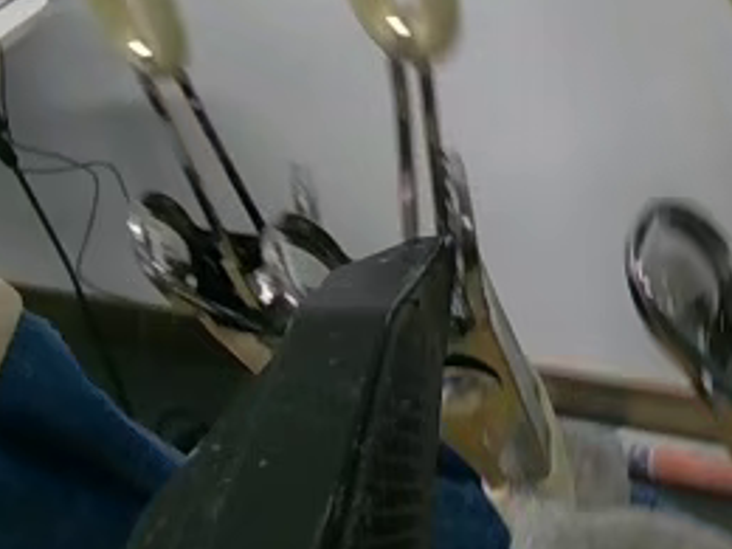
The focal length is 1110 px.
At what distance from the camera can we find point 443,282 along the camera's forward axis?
99mm

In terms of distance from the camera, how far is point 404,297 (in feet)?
0.285

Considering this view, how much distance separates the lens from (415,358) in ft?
0.281

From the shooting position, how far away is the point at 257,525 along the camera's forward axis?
6.9 centimetres

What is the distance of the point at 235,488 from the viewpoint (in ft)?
0.236

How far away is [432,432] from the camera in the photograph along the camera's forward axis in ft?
0.289
